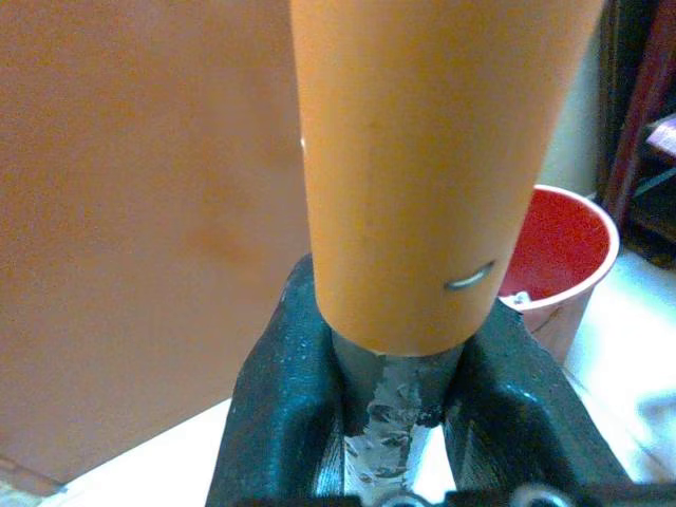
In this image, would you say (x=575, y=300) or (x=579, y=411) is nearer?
(x=579, y=411)

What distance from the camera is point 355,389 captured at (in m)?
0.070

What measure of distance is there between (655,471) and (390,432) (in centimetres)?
81.8

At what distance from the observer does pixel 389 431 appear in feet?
0.247

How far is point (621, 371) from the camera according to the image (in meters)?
0.782

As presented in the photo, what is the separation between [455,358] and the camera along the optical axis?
0.067 metres

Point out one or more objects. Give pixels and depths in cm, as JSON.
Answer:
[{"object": "broom handle", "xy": [417, 158], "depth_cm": 5.2}]

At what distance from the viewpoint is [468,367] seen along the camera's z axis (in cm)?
6.6

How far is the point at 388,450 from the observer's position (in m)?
0.080

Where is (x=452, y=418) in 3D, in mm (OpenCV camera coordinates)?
(18, 28, 71)

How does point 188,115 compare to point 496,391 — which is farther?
point 188,115

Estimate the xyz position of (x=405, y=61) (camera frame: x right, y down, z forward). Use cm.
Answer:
(0.7, -2.0, 4.5)

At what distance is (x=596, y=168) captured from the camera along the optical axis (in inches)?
36.03

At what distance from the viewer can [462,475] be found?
2.74 inches

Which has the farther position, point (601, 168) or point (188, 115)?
point (601, 168)

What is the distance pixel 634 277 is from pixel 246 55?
2.915ft

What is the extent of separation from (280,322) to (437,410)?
0.103 ft

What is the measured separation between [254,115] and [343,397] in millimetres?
547
